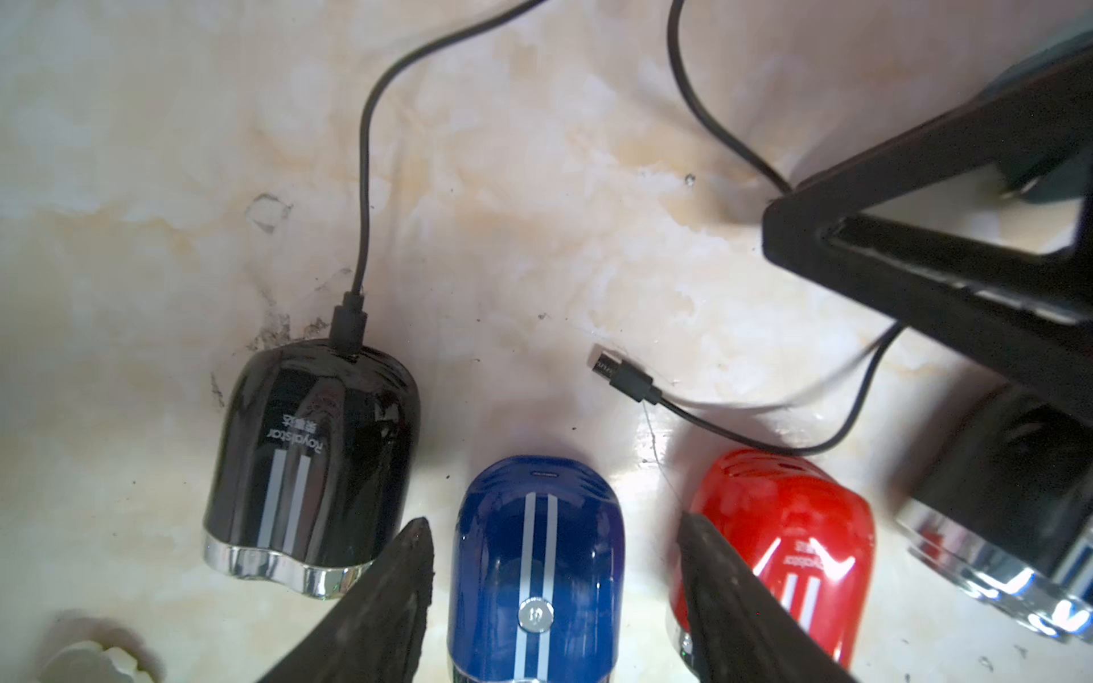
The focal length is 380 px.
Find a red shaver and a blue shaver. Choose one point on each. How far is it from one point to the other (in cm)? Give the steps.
Red shaver: pixel (781, 533), depth ≈ 11.1 cm
Blue shaver: pixel (537, 550), depth ≈ 10.9 cm
Offset in the image plane ≈ 7.1 cm
Depth offset = 11.1 - 10.9 = 0.2 cm
Distance = sqrt(offset in the image plane^2 + depth offset^2) = sqrt(7.1^2 + 0.2^2) = 7.1 cm
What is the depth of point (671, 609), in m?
0.134
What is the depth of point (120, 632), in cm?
14.8
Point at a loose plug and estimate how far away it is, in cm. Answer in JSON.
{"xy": [619, 377], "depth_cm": 13.1}
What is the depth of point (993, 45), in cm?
12.4
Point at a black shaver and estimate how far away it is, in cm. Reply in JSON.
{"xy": [314, 448], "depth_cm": 10.6}
